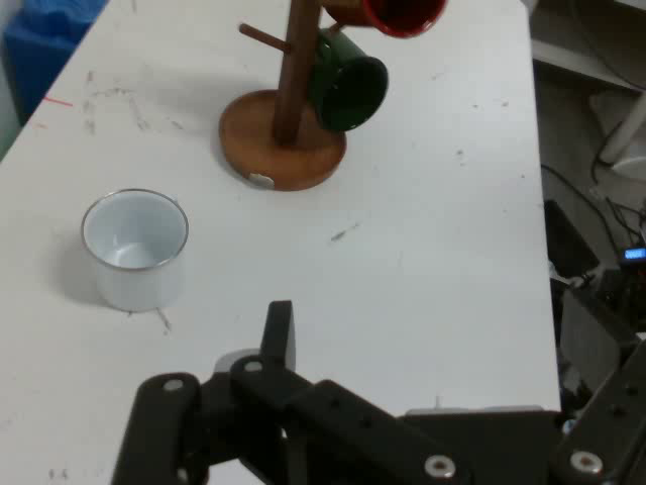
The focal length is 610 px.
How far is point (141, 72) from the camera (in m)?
0.734
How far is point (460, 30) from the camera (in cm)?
93.6
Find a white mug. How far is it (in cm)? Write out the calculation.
Position in the image: (135, 227)
Opposite edges: (135, 189), (135, 311)
Apparent size = 311 − 189 = 122 px
Physical size ≈ 10.8 cm
Depth = focal length × physical size ÷ apparent size = 610 × 10.8 ÷ 122 = 54.0 cm
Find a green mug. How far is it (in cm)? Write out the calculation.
Position in the image: (348, 83)
Opposite edges: (339, 130), (356, 46)
Apparent size = √((356 − 339)² + (130 − 46)²) = 86 px
Physical size ≈ 9.2 cm
Depth = focal length × physical size ÷ apparent size = 610 × 9.2 ÷ 86 = 65.3 cm
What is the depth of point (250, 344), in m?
0.554
